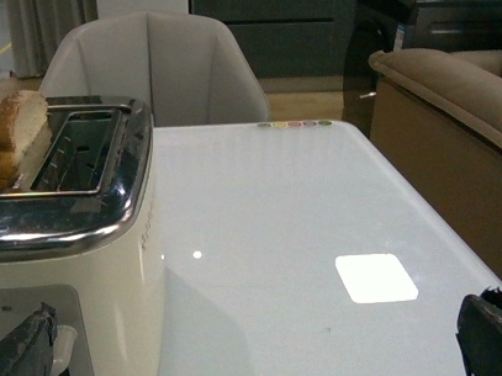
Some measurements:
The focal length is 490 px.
What advance is still needed to bring the fingertips level with the bread at (x=16, y=136)? Spell it out.
two hundred thirty millimetres
Am I, at my fingertips, closer than 300 millimetres to the toaster at (x=24, y=258)?
yep
If the gripper were to line up with the bread at (x=16, y=136), would it shift left or right?
left
